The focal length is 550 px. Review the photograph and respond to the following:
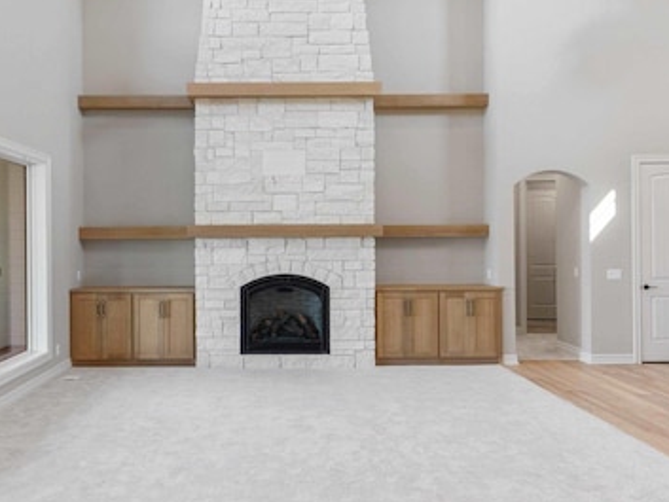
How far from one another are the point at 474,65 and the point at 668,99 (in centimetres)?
227

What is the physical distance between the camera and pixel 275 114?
21.2 feet

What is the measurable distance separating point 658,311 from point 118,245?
665 cm

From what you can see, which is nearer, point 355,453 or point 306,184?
point 355,453

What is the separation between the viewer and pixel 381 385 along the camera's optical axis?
5732mm

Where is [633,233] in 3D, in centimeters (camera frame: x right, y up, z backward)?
(352, 22, -708)

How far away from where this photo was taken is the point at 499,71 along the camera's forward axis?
22.7ft

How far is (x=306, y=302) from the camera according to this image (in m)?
6.73

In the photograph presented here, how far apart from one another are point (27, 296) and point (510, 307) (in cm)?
552

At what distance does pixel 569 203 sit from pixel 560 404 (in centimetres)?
324

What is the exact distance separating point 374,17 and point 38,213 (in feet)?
15.6

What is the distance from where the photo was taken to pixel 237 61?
6.43 m

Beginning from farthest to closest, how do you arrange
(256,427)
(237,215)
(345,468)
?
(237,215) → (256,427) → (345,468)

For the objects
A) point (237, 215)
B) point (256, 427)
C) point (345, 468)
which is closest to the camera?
point (345, 468)

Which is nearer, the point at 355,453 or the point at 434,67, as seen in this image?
the point at 355,453

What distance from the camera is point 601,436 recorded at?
4.34m

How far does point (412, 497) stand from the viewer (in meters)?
3.18

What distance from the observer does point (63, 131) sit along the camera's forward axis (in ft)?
19.8

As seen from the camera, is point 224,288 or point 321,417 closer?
point 321,417

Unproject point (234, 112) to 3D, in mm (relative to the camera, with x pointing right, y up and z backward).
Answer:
(-1213, 1647, -6406)

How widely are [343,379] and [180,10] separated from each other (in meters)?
4.98

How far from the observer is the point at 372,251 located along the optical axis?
6.64 m

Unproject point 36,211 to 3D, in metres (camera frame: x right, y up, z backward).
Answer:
(-3.21, 0.43, -5.58)
